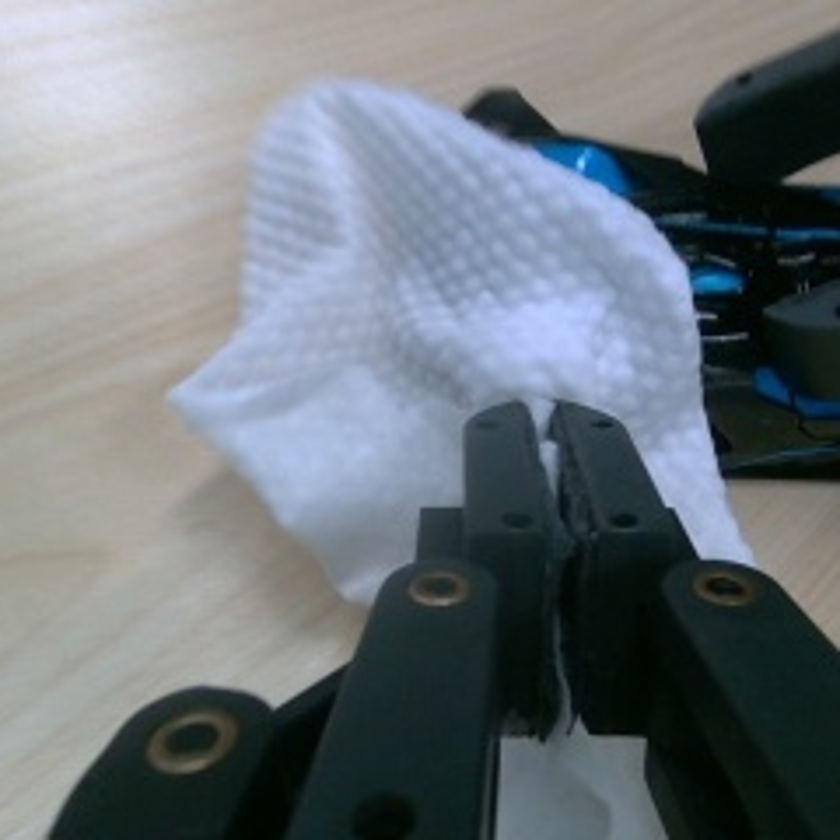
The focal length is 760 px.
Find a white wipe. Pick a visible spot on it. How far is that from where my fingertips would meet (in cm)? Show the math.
Where the fingertips would meet: at (534, 463), depth ≈ 11.2 cm
White wipe: at (460, 316), depth ≈ 10.0 cm
Ahead = object depth - fingertip depth = 10.0 - 11.2 = -1.2 cm
Right of the fingertips ≈ -1.1 cm
Down from the fingertips ≈ -2.0 cm
Straight-line distance = sqrt(ahead^2 + right^2 + down^2) = sqrt((-1.2)^2 + (-1.1)^2 + (-2.0)^2) = 2.6 cm
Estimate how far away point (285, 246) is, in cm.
11.0
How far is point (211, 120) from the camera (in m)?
0.168
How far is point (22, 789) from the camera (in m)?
0.096
